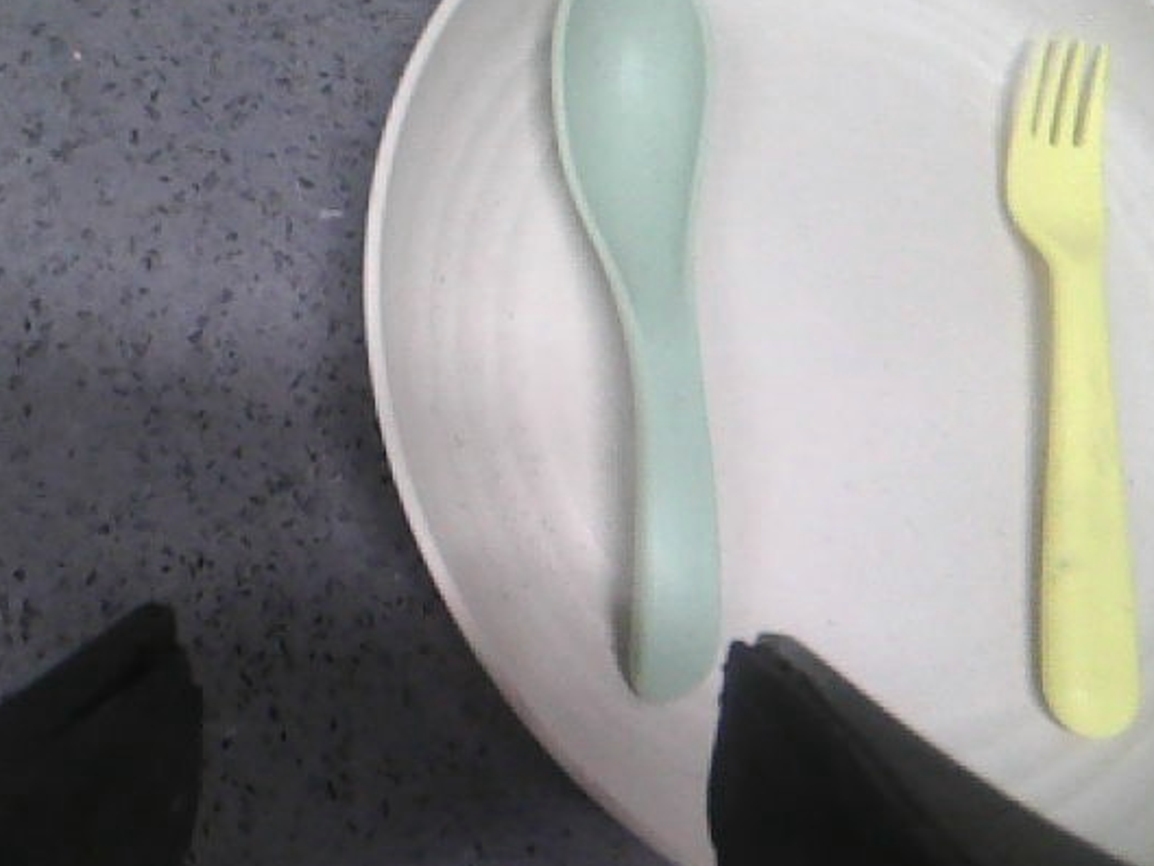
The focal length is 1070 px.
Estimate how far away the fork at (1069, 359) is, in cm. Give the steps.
Real size: about 16.0 cm
Endpoints: (1053, 40), (1088, 735)
Apparent size = sqrt((1088 - 1053)^2 + (735 - 40)^2) = 696 px
Distance = focal length * real size / apparent size = 1070 * 16.0 / 696 = 24.6 cm
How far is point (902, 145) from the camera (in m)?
0.260
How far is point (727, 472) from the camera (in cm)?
22.6
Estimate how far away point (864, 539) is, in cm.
23.1
